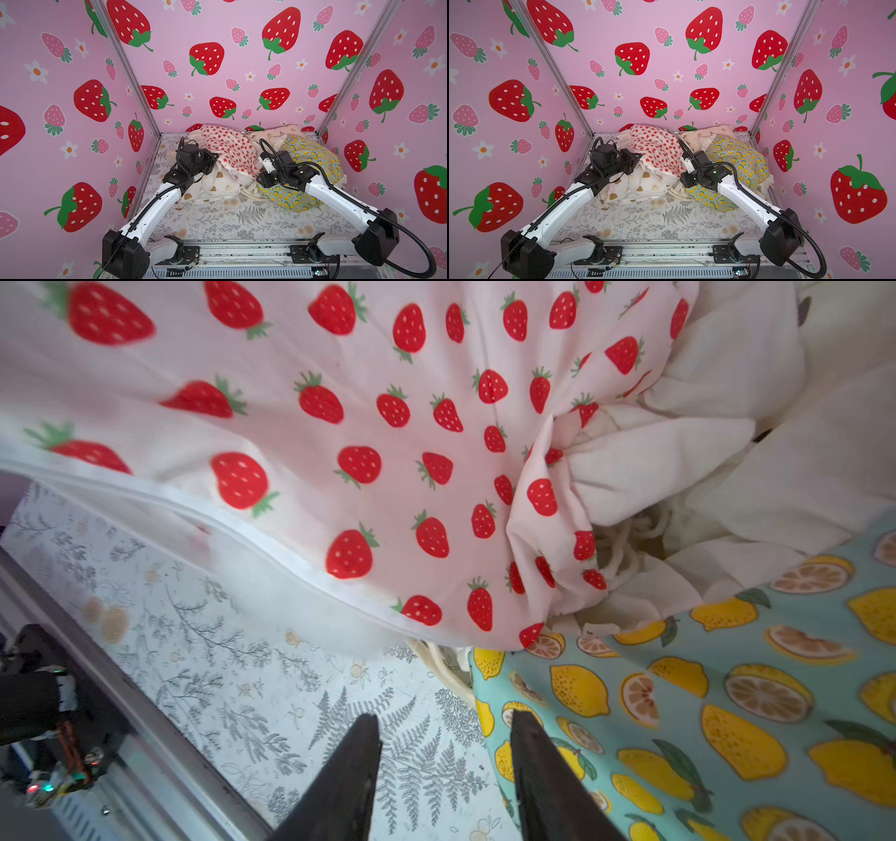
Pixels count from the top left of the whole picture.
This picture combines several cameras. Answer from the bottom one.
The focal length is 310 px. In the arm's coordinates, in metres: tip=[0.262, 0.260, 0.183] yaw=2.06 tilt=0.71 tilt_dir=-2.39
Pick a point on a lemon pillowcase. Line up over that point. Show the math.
Lemon pillowcase: pixel (726, 716)
Going straight down, the gripper lands at: (473, 692)
Error right in the picture ≈ 0.090 m
Error up in the picture ≈ 0.004 m
Picture right, in the arm's axes = (cos(yaw), sin(yaw)) = (cos(2.06), sin(2.06)) = (-0.470, 0.883)
Picture up, in the arm's axes = (-sin(yaw), cos(yaw)) = (-0.883, -0.470)
Move = error right * picture right + error up * picture up = 0.090 * (-0.470, 0.883) + 0.004 * (-0.883, -0.470) = (-0.046, 0.078) m
New position = tip + move = (0.262, 0.260) + (-0.046, 0.078) = (0.216, 0.338) m
Distance to move = sqrt((-0.046)^2 + 0.078^2) = 0.091 m
Already lined up (within 0.02 m)? 0.091 >= 0.02, so no
